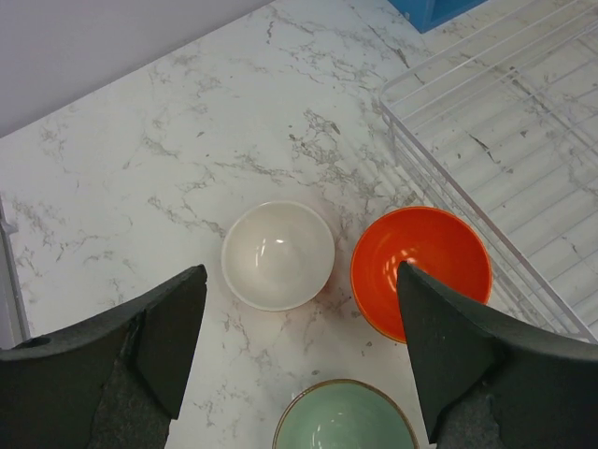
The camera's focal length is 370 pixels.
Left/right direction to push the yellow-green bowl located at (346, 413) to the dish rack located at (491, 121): right.
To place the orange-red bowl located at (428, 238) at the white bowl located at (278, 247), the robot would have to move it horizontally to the left in the image.
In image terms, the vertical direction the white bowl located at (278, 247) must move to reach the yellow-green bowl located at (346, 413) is down.
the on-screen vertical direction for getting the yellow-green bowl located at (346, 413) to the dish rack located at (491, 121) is up
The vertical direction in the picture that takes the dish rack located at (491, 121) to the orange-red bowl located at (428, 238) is down.
